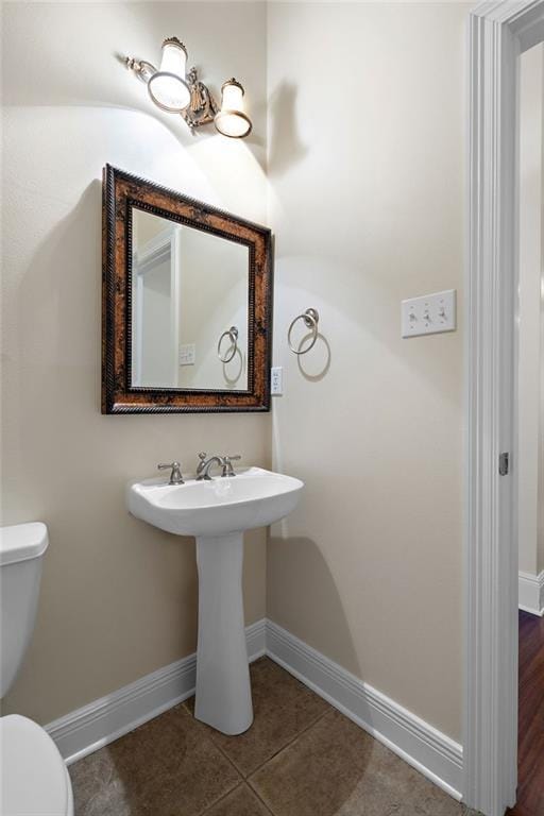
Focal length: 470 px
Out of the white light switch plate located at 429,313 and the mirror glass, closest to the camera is the white light switch plate.
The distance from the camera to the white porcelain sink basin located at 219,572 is 1.43 meters.
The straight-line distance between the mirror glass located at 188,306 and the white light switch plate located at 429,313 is 0.80 meters.
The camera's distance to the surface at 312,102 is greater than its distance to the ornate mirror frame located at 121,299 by 0.23 meters.
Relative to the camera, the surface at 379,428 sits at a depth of 1.43 meters.
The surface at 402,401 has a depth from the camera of 1.37 meters.
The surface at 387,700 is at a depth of 1.41 meters.
